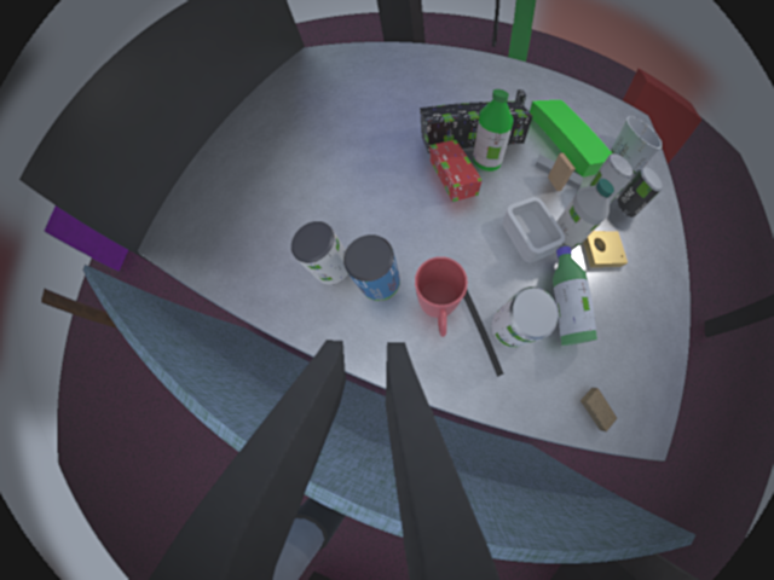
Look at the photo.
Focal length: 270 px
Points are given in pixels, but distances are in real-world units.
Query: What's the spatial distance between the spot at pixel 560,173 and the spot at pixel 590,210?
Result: 170 millimetres
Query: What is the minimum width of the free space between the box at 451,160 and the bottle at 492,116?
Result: 33 millimetres
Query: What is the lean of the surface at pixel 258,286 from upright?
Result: 90°
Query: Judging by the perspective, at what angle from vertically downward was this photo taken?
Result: 19°
